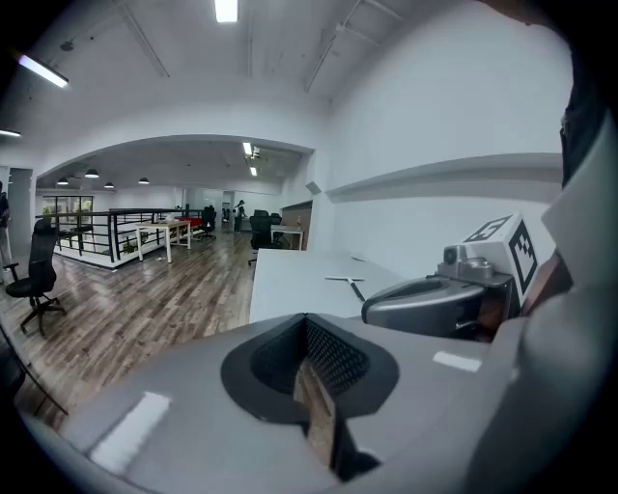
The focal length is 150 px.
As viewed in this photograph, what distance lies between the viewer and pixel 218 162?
14.460 ft

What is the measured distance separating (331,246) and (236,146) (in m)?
4.81

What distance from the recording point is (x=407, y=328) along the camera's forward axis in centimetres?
9.5

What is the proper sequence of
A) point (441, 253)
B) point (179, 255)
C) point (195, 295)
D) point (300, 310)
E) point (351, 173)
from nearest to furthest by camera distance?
point (300, 310)
point (441, 253)
point (351, 173)
point (195, 295)
point (179, 255)

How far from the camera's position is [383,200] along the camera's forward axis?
117.3cm

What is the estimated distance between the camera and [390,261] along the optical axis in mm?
1081

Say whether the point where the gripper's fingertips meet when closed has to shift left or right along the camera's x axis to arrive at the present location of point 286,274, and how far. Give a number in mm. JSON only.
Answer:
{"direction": "left", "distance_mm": 123}

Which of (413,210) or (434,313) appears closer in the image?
(434,313)

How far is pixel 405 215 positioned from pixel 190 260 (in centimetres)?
366.2

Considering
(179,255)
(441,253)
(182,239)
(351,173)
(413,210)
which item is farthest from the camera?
(182,239)

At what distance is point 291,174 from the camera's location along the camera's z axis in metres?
5.04

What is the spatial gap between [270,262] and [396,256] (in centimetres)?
95.4

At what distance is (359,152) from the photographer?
1247 mm

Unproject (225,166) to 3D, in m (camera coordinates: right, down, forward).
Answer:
(-2.929, -2.872, 4.542)

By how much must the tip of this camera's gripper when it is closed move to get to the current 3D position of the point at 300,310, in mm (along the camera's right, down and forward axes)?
(-27, 190, 405)

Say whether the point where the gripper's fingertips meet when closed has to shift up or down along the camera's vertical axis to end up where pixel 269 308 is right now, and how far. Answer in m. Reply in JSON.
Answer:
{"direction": "down", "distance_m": 0.180}

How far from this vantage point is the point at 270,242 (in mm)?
3146

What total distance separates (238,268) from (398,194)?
9.080ft

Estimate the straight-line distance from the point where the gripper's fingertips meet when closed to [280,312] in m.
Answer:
0.44

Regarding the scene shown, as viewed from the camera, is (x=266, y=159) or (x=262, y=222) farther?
(x=266, y=159)

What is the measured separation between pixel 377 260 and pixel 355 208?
0.65 m

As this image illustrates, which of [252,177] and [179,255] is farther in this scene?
[252,177]

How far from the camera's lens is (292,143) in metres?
1.85

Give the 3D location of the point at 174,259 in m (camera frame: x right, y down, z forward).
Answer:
(-2.828, 0.304, 2.498)

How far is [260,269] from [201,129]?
2216 millimetres

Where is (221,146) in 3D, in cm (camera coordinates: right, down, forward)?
(-290.6, -342.0, 404.4)

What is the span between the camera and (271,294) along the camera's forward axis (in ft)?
1.97
